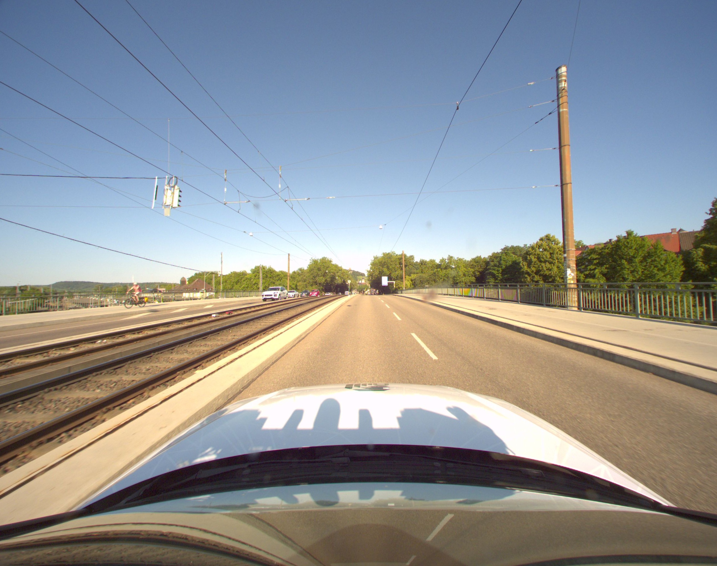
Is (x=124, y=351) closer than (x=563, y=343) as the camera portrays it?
Yes

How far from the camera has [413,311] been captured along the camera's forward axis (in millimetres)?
14636

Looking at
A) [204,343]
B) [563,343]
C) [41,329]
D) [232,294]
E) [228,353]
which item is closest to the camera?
[228,353]

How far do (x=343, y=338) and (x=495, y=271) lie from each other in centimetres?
6177

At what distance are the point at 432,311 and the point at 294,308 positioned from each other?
27.3 ft

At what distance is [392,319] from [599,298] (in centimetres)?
830

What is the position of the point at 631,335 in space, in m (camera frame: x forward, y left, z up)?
(6.42, -6.43, -1.27)

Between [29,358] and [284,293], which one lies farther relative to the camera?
[284,293]

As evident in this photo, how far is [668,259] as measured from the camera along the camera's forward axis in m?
30.7

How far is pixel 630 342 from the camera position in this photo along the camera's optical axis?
5726mm

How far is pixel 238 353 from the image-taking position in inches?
209

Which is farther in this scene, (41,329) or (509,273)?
(509,273)

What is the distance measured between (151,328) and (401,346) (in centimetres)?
914

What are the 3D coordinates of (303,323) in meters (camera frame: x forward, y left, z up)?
(9.16, 2.04, -1.43)

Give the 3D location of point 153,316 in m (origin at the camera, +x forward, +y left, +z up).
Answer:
(16.56, 13.00, -2.12)

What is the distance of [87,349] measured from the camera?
22.7 feet

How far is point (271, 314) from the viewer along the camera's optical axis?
43.7 feet

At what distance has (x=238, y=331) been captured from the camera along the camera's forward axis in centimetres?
878

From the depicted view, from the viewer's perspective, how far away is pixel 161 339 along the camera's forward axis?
708 centimetres

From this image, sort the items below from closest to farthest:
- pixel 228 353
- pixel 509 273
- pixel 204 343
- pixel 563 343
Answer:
pixel 228 353, pixel 563 343, pixel 204 343, pixel 509 273

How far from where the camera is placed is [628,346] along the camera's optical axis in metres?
5.43

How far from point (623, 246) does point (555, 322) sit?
34.9 meters

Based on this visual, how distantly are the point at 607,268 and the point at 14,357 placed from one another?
153 ft
